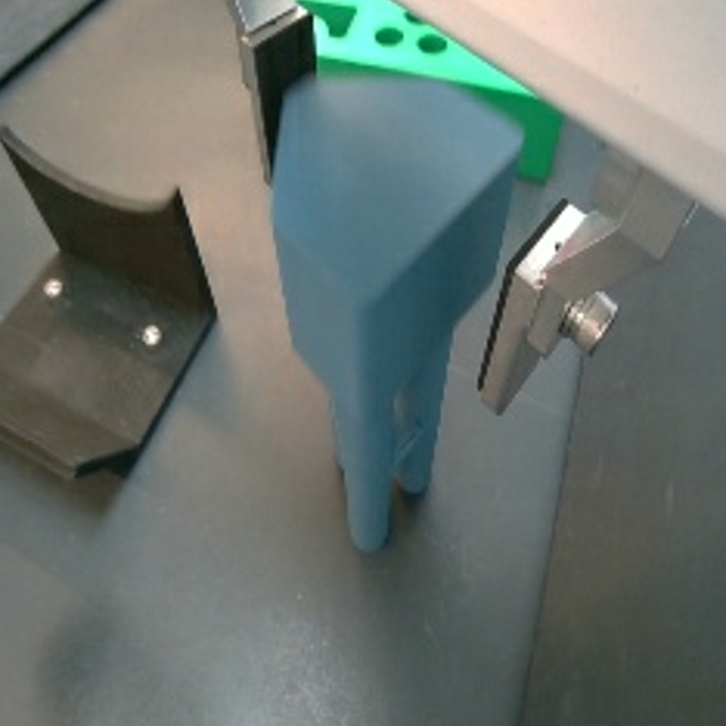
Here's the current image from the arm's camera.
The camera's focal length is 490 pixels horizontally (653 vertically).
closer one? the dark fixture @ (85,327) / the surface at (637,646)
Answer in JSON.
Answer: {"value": "surface at (637,646)"}
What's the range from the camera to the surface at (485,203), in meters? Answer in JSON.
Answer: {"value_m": 0.125}
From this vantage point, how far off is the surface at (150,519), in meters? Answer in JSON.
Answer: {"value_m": 0.242}
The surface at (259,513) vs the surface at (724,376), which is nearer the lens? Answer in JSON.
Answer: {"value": "surface at (724,376)"}
